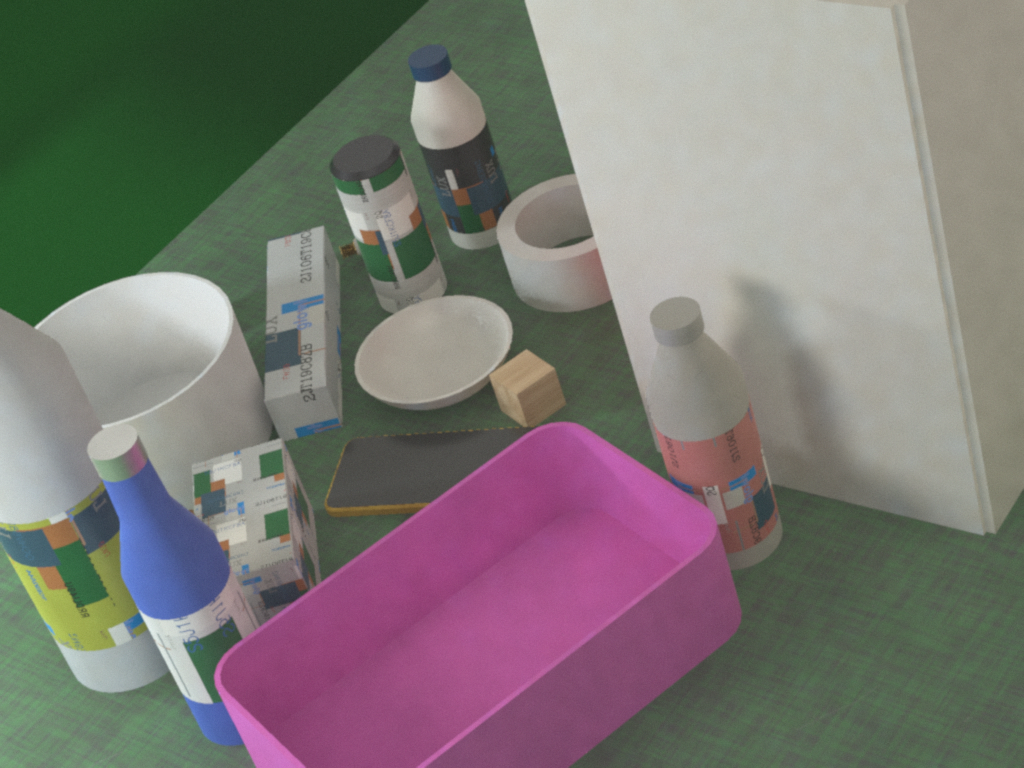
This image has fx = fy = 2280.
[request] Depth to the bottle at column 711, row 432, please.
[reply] 1.35 m
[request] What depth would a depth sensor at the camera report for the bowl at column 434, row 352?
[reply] 1.66 m
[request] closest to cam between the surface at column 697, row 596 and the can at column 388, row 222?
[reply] the surface at column 697, row 596
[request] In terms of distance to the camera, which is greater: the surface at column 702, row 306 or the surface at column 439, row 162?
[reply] the surface at column 439, row 162
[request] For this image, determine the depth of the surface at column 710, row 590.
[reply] 1.35 m
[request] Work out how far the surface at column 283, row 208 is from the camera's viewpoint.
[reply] 1.86 m
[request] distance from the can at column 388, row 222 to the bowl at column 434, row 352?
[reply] 0.10 m
